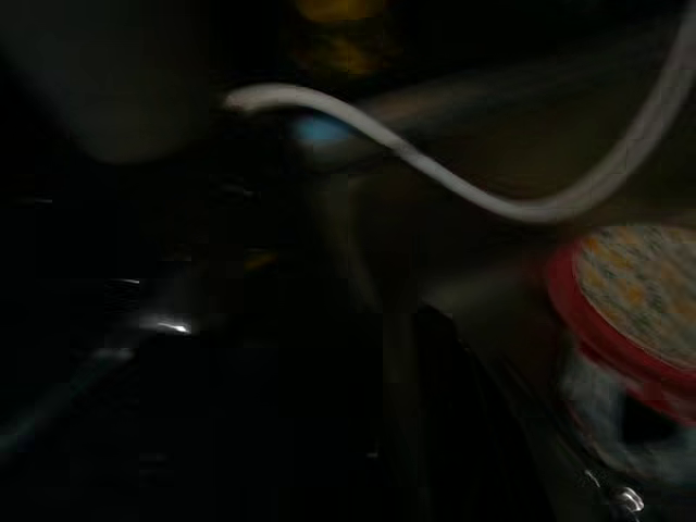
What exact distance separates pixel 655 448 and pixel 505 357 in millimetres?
130

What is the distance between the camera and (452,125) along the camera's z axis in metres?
0.31

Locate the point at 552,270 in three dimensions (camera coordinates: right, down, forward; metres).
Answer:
(0.180, 0.009, 0.398)

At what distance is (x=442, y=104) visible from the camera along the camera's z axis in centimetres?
30.5

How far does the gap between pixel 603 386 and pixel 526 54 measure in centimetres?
23.1

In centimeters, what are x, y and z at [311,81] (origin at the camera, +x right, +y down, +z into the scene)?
(-2.8, -12.2, 30.0)

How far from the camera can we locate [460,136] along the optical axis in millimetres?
315

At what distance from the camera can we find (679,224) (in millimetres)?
442

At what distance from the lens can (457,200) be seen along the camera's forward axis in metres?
0.34

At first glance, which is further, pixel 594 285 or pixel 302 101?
pixel 594 285

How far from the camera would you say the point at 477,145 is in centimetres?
32.5

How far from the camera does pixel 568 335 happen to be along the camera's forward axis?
1.123 ft

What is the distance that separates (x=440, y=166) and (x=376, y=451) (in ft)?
0.81

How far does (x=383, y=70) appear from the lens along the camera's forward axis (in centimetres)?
30.4

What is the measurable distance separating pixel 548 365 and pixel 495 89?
0.23 m

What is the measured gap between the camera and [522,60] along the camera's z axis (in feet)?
1.03

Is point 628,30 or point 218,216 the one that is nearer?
point 218,216

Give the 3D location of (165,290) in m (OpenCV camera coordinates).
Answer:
(-0.056, 0.009, 0.132)

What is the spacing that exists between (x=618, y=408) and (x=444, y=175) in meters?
0.18

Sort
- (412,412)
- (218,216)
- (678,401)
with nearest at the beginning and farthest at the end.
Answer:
(412,412) < (218,216) < (678,401)

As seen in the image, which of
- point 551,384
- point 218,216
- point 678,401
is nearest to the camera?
point 218,216

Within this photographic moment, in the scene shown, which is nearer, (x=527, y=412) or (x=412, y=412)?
(x=412, y=412)

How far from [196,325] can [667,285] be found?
16.29 inches
